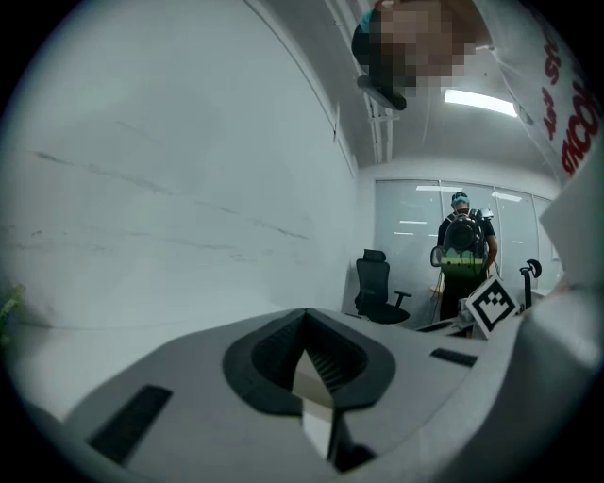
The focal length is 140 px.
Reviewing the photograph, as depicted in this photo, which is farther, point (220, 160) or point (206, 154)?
point (220, 160)

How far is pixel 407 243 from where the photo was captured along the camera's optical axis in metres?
1.92

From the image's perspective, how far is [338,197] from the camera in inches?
54.79

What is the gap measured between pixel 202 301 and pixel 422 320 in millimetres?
2780

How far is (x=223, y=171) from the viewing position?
0.37m

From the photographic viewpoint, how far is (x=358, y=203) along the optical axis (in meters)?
2.25

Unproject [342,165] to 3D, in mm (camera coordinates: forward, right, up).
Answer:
(1516, 458, 872)

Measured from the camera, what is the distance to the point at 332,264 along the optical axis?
1344mm

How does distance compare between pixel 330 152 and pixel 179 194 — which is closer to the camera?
pixel 179 194

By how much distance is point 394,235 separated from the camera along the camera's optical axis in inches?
79.96

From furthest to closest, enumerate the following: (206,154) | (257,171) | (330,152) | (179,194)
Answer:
(330,152), (257,171), (206,154), (179,194)

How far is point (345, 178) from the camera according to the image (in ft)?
5.46

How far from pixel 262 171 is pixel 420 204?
2430 mm

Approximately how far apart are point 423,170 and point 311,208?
2.27m

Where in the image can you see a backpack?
(462,250)

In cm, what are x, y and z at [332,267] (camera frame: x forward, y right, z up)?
(134.9, 29.0, -26.3)

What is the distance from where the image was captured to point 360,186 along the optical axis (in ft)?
7.40

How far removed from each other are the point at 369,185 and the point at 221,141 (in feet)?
7.84
